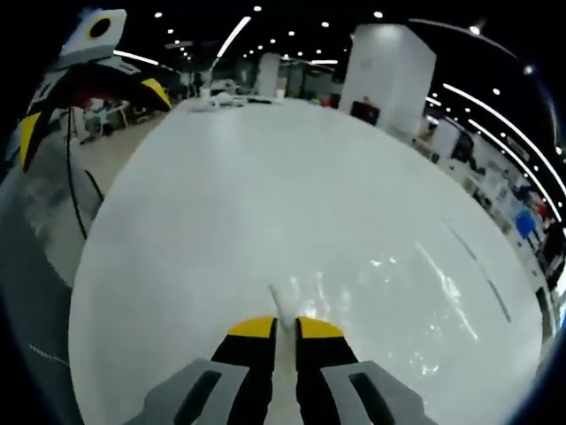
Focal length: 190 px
Q: Please compare point [172, 128] and point [172, 258] and say which is nearer to the camera.
A: point [172, 258]
Q: Depth comparison between point [363, 291] and point [424, 251]: which is farther?
A: point [424, 251]
Q: camera to point [351, 202] distance pls
Answer in metres.
A: 0.251 m
Q: Can you tell me whether point [300, 187] or point [302, 136] is closer to the camera?
A: point [300, 187]
Q: How far are point [351, 202] and point [363, 291] from each other? Answer in metres.
A: 0.139 m
